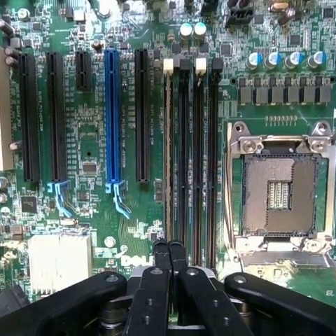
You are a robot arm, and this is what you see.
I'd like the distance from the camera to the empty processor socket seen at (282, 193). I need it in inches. It's about 7.6 in away.
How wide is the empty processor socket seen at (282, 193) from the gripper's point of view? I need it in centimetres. Just about 4.9 cm.
